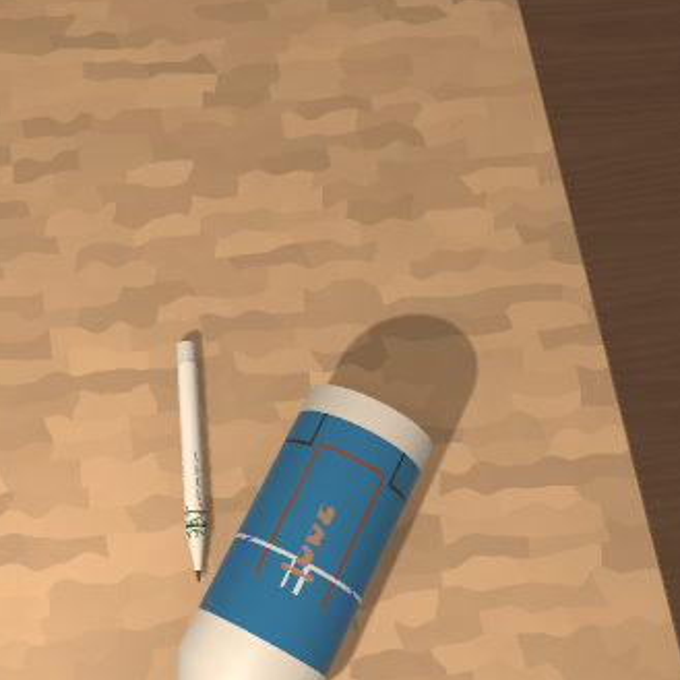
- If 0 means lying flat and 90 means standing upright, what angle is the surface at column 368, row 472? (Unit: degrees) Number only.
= 17
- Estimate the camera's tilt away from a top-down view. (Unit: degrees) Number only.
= 20
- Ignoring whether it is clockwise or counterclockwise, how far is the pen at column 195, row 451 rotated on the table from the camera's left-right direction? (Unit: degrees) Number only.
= 84
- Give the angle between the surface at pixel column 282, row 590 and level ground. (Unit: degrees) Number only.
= 4
